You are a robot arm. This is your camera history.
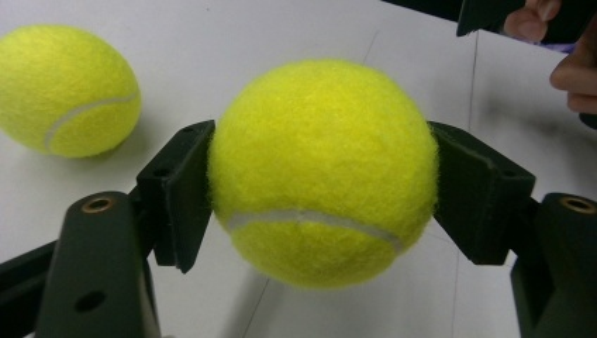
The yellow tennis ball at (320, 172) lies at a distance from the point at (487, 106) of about 245 mm.
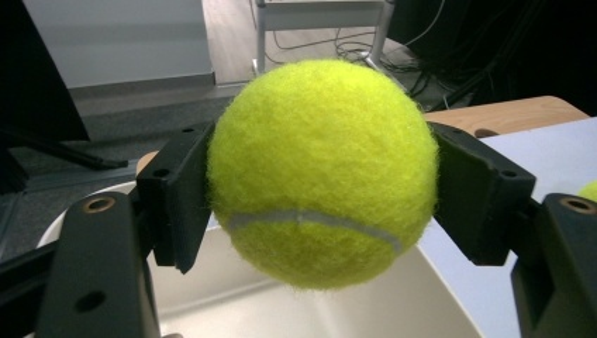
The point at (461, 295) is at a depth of 295 mm.
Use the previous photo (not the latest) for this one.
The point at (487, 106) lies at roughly 248 mm from the camera.
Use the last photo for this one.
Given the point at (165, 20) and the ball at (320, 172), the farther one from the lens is the point at (165, 20).
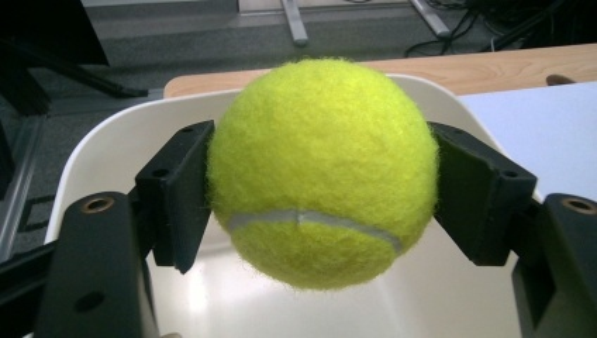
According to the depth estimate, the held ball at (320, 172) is 72 mm from the camera.
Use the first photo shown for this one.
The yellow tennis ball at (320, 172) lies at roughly 61 mm from the camera.
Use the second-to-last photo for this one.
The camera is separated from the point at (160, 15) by 1364 mm.
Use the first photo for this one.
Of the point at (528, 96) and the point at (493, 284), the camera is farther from the point at (528, 96).
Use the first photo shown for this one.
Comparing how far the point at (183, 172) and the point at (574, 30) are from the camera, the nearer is the point at (183, 172).
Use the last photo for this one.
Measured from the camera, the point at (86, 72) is 1100 mm away.
